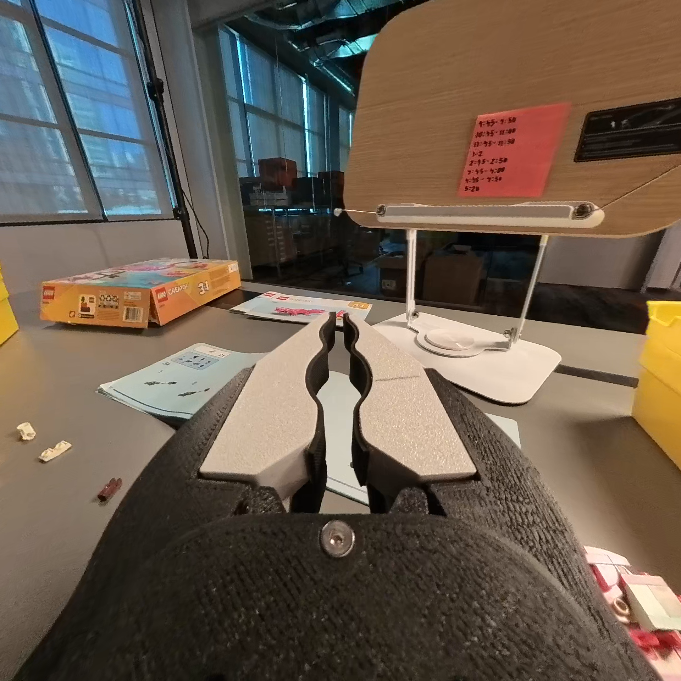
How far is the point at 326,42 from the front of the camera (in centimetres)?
344.8

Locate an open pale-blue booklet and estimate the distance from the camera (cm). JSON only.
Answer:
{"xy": [165, 375], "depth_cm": 31.6}

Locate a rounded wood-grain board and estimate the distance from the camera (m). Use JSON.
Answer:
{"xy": [460, 92], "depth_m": 0.298}

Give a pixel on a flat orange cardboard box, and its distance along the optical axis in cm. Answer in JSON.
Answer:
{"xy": [140, 294], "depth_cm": 41.8}

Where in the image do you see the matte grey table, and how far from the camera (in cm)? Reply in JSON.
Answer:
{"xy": [73, 368], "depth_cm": 33.5}

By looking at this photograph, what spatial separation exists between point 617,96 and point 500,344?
246 millimetres

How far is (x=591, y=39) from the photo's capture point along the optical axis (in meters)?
0.240

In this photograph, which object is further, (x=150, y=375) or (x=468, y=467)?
(x=150, y=375)

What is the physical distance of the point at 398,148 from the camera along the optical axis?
34.0 centimetres

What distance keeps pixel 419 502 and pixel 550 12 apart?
1.361 ft

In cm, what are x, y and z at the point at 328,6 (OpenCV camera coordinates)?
(-11.5, -333.7, 285.8)

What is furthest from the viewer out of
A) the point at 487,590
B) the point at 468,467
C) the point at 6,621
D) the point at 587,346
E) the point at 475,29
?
the point at 587,346

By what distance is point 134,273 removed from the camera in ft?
1.626

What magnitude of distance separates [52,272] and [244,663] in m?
3.305

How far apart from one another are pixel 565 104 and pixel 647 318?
304.4 cm

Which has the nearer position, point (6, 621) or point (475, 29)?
point (6, 621)

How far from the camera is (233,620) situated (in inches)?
1.63

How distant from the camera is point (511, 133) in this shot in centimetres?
27.6

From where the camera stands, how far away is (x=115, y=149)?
8.734 feet

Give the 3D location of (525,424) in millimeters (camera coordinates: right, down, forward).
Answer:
(158, 72, 245)

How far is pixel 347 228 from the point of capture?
4095 mm
